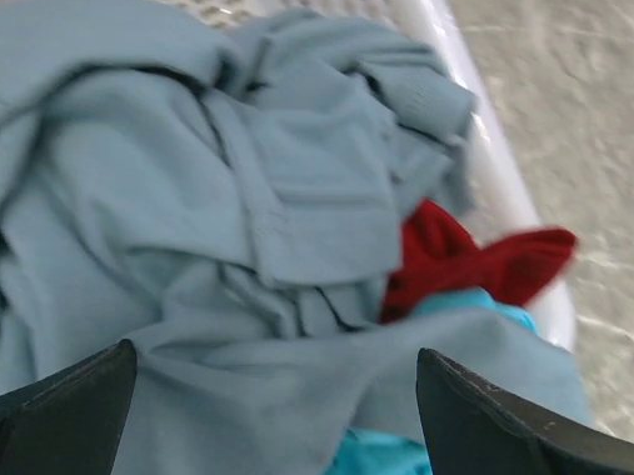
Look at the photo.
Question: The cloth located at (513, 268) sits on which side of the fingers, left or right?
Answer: Right.

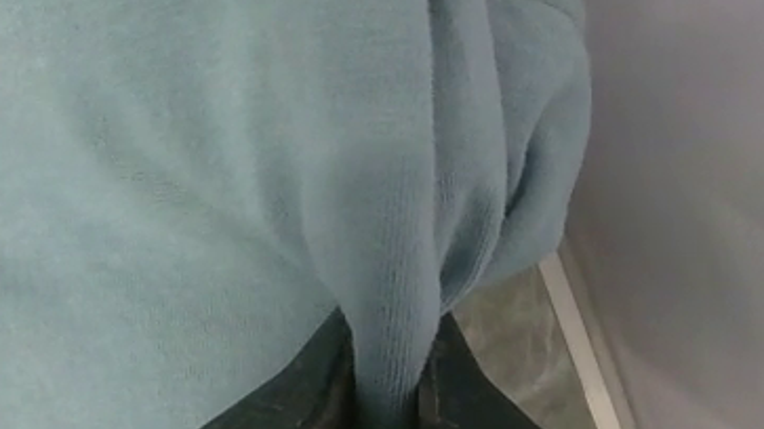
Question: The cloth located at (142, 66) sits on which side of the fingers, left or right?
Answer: Left.

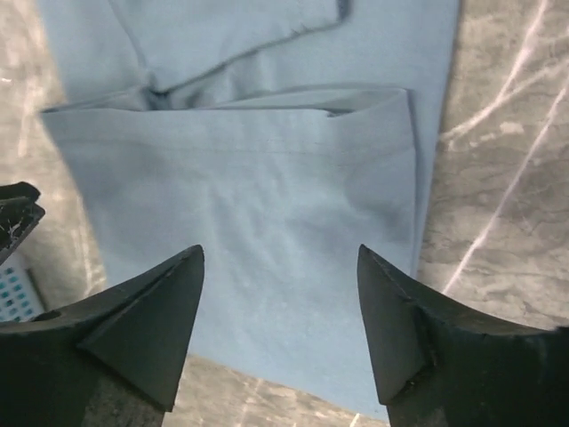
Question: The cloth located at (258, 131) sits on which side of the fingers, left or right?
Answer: Left.

